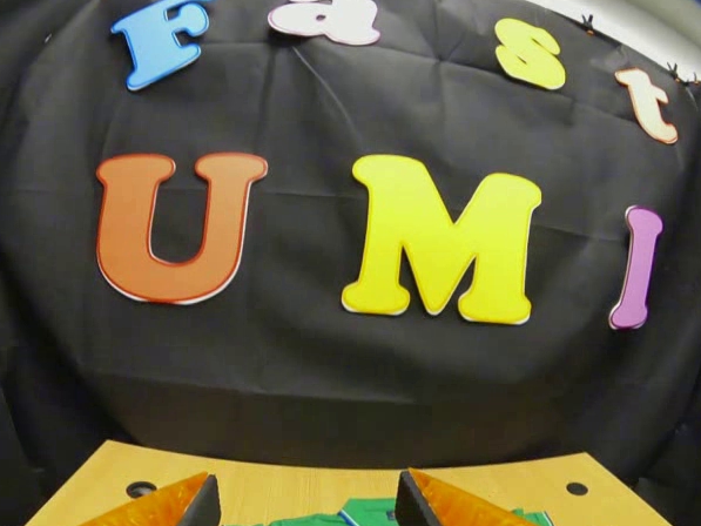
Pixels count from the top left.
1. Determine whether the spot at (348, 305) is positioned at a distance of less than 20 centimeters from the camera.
no
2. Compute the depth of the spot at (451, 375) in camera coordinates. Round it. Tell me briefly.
54 centimeters, roughly.
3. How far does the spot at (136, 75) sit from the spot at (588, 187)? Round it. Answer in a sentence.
It's about 76 centimeters.
